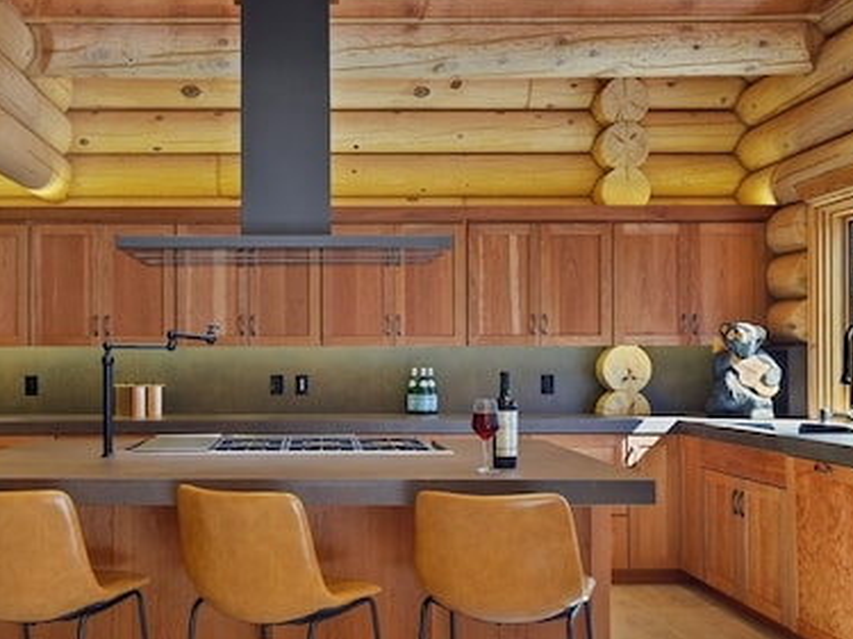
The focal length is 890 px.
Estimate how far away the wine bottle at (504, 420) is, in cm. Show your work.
Endpoints: (505, 371), (505, 470)
Physical span ~ 32.6 cm
Span in pixels = 470 - 371 = 99 px
Depth = focal length * physical span / span in pixels = 890 * 32.6 / 99 = 293.1 cm
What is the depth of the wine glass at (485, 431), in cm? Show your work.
Endpoints: (483, 398), (483, 472)
Physical span ~ 24.2 cm
Span in pixels = 472 - 398 = 74 px
Depth = focal length * physical span / span in pixels = 890 * 24.2 / 74 = 291.1 cm
